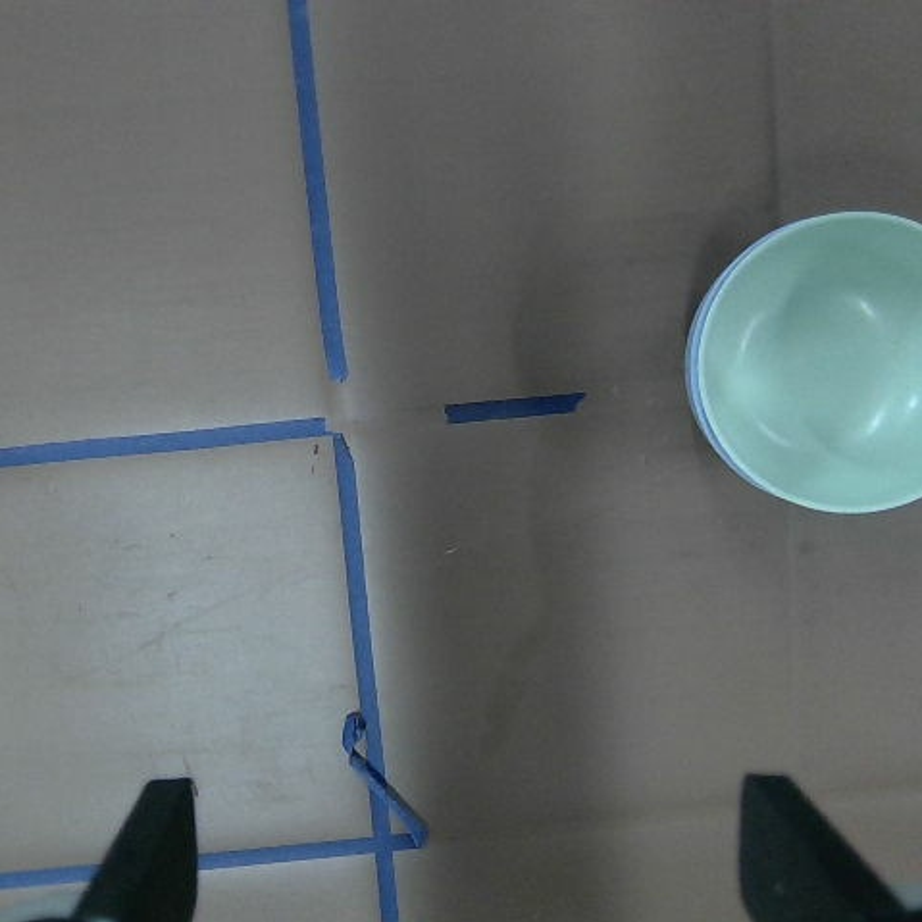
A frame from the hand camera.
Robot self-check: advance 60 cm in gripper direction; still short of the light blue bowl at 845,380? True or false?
false
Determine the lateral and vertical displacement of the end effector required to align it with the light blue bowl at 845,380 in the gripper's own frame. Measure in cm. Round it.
22 cm to the right, 7 cm up
